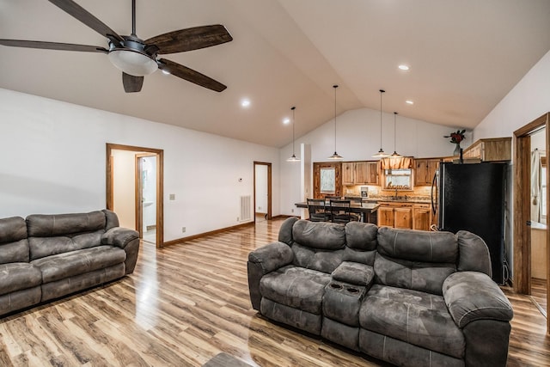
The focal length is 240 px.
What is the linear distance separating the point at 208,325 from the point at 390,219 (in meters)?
5.71

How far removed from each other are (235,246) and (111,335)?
3198 millimetres

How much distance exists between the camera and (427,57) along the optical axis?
2.94 m

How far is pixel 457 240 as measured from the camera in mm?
2332

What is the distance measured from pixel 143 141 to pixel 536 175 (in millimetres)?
6853

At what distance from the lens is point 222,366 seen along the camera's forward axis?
1.39 metres

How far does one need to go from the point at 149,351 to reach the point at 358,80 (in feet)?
17.0

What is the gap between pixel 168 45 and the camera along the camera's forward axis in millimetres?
1983

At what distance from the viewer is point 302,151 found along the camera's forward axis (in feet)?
24.9

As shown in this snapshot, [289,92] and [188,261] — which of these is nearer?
[188,261]

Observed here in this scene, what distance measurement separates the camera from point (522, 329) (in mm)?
2447

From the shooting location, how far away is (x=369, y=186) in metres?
7.72

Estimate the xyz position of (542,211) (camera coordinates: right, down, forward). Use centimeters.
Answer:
(421, 45, 382)

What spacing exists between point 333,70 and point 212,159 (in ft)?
12.3

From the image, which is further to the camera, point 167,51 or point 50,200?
point 50,200

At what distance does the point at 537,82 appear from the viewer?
261 cm

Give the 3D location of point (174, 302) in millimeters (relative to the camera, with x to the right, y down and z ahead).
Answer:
(-1235, 1473, 2992)

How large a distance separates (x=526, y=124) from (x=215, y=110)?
507 cm

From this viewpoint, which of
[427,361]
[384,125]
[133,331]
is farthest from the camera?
[384,125]

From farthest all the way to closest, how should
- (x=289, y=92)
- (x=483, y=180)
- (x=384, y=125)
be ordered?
(x=384, y=125) → (x=289, y=92) → (x=483, y=180)

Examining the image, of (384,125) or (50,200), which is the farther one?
(384,125)

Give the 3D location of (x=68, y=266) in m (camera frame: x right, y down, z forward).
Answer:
(-2.61, 1.04, 3.06)

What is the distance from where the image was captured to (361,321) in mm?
1983
